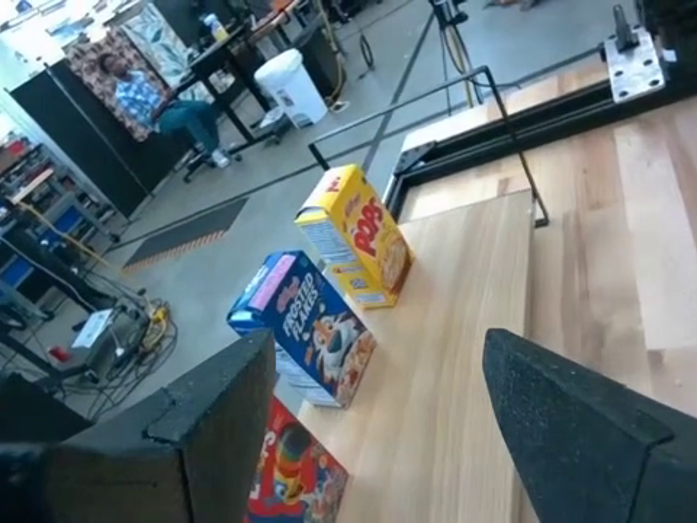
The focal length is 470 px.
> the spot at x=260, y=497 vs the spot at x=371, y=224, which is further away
spot at x=371, y=224
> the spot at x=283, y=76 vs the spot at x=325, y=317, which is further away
spot at x=283, y=76
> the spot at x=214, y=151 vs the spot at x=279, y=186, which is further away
spot at x=214, y=151
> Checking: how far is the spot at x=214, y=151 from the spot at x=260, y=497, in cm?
476.5
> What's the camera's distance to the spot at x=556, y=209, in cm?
49.8
